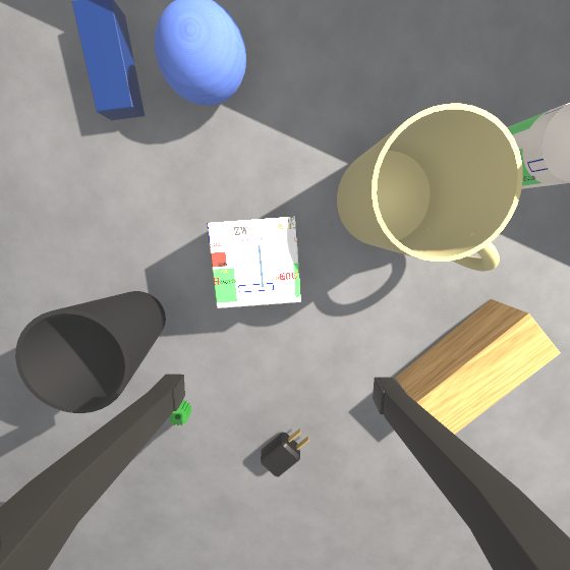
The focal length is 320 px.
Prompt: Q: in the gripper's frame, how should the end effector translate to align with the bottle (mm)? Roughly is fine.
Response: right by 166 millimetres, then up by 128 millimetres

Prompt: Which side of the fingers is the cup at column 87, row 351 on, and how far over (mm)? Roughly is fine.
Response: left by 165 millimetres

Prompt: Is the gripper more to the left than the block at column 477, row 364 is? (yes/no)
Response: yes

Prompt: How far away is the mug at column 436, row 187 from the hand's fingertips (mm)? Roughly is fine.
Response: 225 millimetres

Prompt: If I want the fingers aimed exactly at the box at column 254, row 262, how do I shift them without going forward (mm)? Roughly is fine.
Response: left by 19 millimetres, then up by 52 millimetres

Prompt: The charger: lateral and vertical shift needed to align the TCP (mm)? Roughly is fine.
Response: right by 0 millimetres, then down by 150 millimetres

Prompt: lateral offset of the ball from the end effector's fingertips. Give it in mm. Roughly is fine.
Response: left by 54 millimetres

